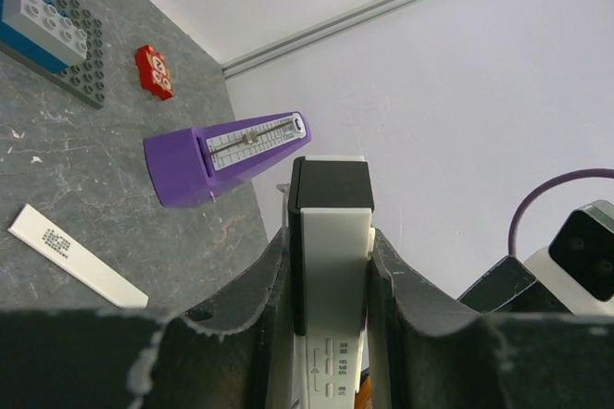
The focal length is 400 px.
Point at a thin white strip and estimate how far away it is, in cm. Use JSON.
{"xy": [74, 255], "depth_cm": 34.3}
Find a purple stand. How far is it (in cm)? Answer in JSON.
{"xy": [223, 154], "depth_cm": 51.3}
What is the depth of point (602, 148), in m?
0.78
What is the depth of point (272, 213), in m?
0.85
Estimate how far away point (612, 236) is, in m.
0.21
